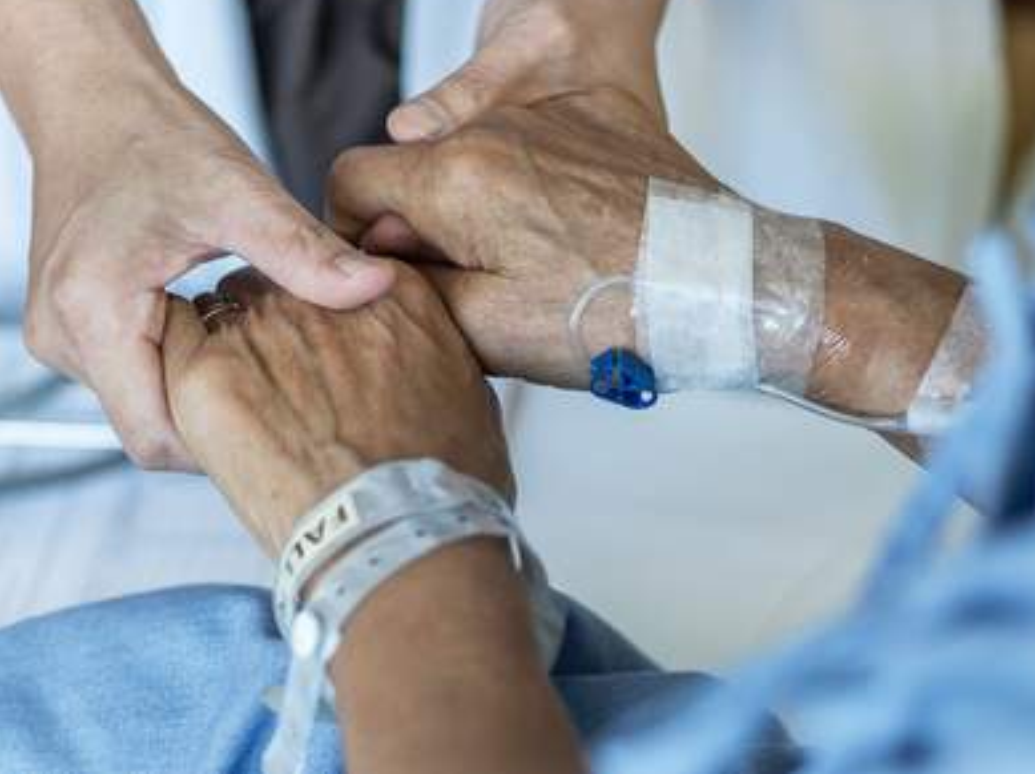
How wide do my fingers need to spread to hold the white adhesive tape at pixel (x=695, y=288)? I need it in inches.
1.7 inches
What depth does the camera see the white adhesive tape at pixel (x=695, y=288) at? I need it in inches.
48.0 inches
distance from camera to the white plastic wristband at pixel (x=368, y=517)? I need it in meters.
1.076 meters
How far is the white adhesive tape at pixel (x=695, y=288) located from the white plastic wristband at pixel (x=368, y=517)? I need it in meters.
0.203 meters
